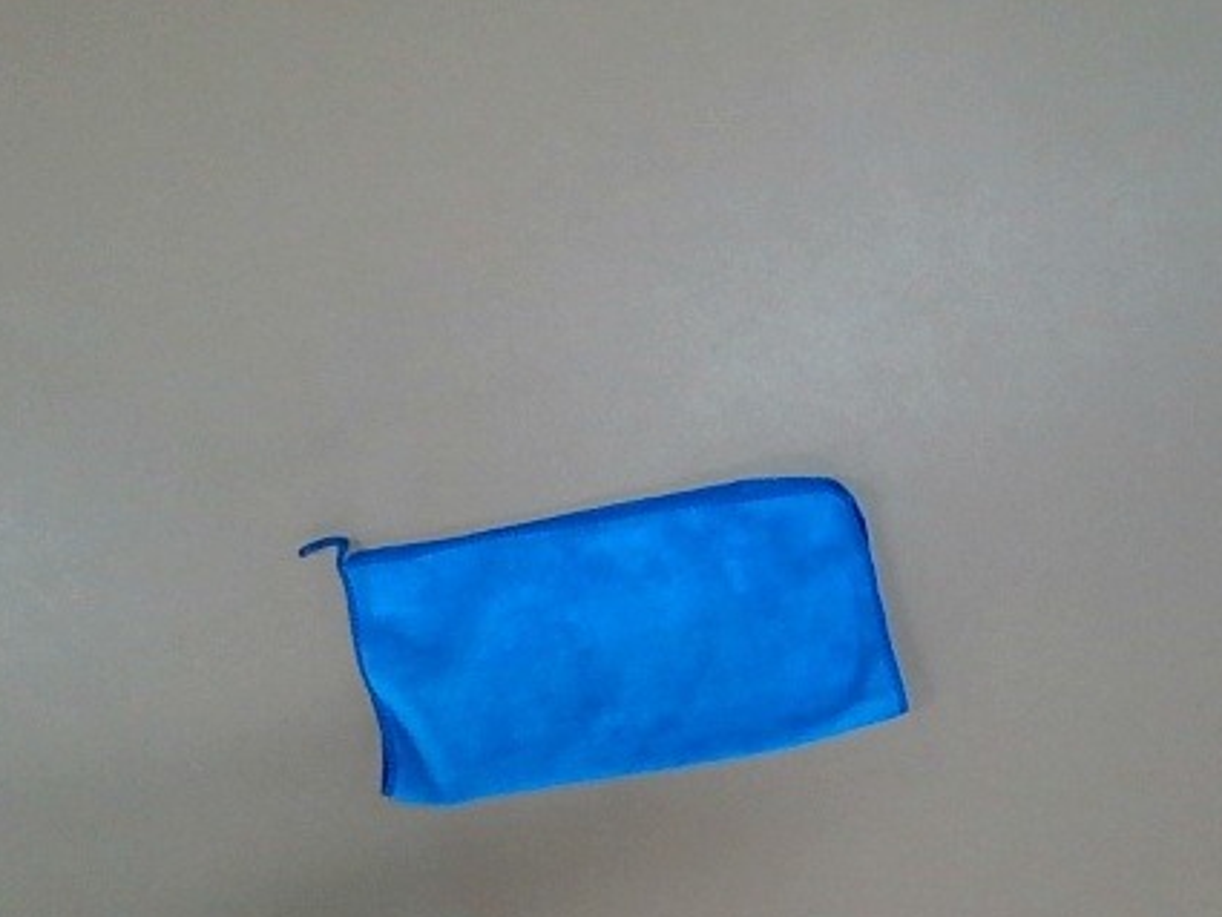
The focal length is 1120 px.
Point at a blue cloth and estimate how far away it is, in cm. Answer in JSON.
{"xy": [700, 625], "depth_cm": 61.9}
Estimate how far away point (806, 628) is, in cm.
62.0
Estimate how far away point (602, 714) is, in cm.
62.3
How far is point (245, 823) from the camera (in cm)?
62.7
